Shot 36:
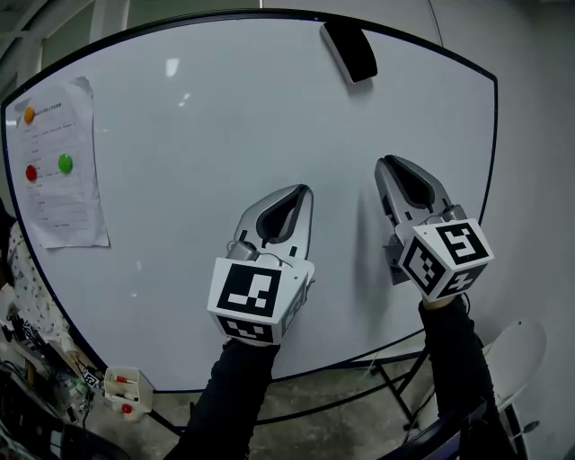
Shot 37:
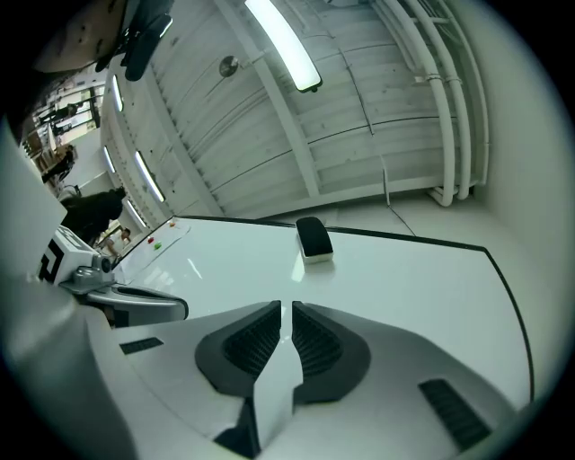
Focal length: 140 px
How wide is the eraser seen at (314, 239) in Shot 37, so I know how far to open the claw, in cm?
approx. 5.7 cm
